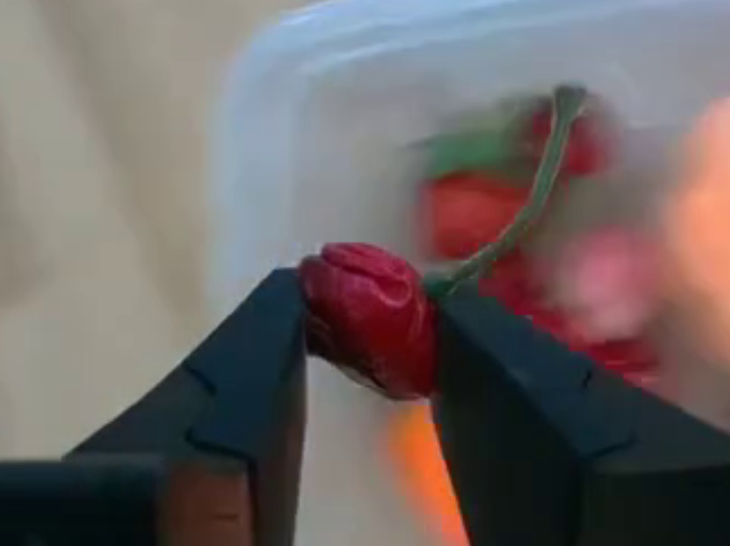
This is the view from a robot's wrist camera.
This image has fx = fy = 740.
The stem at (570, 96) is the target; the vertical direction the small pink wrinkled berry at (610, 282) needs to travel in the image is up.
To be horizontally centred in the photo, the stem at (570, 96) would need to move left.
